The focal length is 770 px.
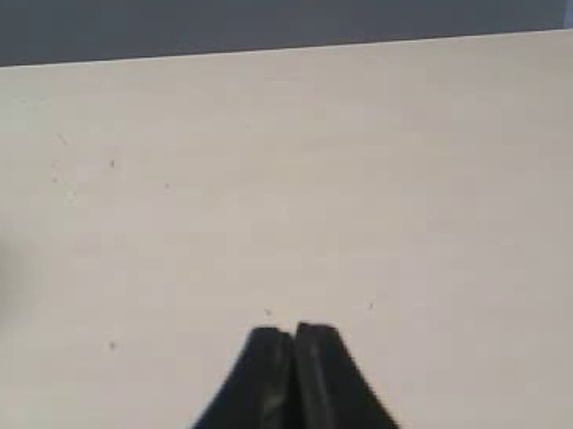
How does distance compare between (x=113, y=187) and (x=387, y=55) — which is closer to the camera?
(x=113, y=187)

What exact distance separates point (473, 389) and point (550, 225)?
0.452ft

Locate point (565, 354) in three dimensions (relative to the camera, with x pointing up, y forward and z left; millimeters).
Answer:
(-66, 365, -131)

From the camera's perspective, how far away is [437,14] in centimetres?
87.0

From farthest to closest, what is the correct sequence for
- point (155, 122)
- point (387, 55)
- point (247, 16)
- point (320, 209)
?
point (247, 16), point (387, 55), point (155, 122), point (320, 209)

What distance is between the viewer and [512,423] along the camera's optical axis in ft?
1.099

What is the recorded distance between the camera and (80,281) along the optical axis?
16.70 inches

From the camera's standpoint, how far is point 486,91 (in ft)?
1.933

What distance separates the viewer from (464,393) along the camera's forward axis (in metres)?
0.349

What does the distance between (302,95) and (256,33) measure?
28.9 cm

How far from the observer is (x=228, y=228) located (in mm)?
457

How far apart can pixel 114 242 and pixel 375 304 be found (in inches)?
6.22

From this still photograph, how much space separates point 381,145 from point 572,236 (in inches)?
5.72

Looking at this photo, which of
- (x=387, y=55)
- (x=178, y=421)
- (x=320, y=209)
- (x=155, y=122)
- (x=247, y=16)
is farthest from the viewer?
(x=247, y=16)

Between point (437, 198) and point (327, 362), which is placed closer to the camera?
point (327, 362)

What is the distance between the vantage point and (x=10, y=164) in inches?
20.77

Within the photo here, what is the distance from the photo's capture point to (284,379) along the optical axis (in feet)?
0.320

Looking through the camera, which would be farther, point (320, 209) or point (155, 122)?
point (155, 122)

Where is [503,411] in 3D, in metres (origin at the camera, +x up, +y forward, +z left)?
(-0.086, 0.340, -0.095)

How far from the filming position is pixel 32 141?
0.552 m

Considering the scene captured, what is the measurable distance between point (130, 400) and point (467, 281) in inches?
7.15

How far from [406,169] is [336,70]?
0.159m

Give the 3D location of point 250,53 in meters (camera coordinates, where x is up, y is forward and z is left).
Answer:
(0.141, 0.667, 0.031)
